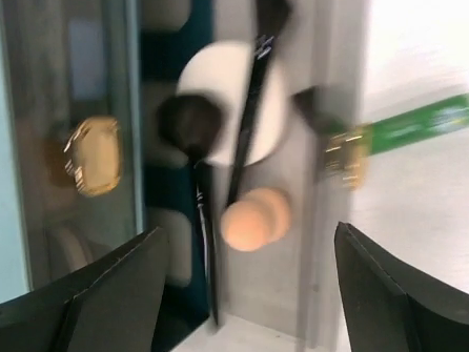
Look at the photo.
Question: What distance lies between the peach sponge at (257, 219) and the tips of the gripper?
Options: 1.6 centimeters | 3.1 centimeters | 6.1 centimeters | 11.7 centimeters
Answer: 11.7 centimeters

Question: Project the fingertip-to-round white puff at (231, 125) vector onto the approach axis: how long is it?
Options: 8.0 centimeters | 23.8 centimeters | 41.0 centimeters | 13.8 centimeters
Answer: 13.8 centimeters

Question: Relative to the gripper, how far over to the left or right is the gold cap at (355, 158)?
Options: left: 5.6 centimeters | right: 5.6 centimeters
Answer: right: 5.6 centimeters

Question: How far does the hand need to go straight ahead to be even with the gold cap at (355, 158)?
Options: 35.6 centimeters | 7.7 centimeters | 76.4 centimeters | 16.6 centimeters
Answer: 7.7 centimeters

